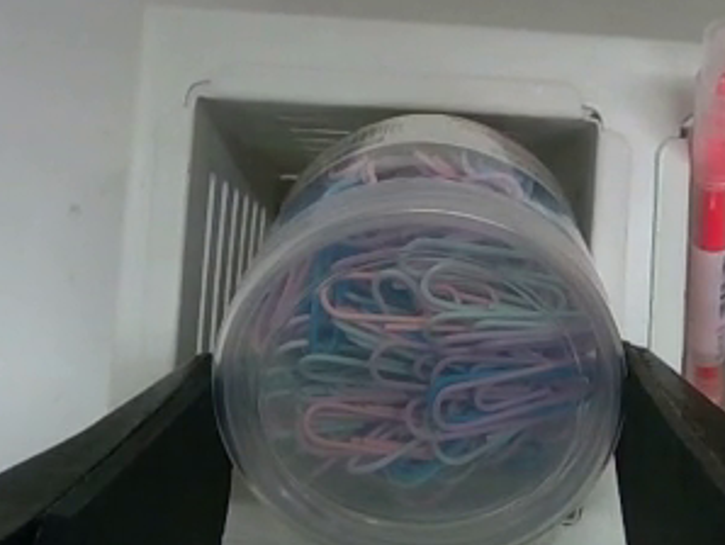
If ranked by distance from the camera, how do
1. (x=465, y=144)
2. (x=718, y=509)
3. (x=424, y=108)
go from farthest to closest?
(x=424, y=108)
(x=465, y=144)
(x=718, y=509)

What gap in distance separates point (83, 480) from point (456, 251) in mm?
59

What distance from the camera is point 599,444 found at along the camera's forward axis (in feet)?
0.45

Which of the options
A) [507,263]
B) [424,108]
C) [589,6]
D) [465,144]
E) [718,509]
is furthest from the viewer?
[589,6]

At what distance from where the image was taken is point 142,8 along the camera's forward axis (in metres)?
0.31

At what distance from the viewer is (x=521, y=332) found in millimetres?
136

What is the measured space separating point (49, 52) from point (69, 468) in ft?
0.79

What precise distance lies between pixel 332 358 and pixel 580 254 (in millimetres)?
39

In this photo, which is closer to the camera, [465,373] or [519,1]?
[465,373]

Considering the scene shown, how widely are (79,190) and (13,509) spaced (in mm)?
233

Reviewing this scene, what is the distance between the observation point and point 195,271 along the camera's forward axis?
0.19 m

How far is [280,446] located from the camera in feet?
0.46

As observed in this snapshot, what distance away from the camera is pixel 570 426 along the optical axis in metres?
0.14

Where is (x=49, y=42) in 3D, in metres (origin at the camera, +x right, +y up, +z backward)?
(-0.099, 0.074, -0.315)

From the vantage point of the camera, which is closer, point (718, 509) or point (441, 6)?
point (718, 509)

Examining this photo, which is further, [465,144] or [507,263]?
[465,144]

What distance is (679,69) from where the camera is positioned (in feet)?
0.57

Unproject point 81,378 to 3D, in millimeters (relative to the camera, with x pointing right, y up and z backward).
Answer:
(-86, -33, -309)

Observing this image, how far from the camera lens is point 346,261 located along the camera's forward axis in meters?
0.14

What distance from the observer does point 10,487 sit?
9.8 centimetres

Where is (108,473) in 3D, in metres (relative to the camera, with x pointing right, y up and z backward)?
(-0.025, -0.020, -0.100)

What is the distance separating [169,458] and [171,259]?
0.07 meters

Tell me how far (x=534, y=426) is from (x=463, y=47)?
76mm
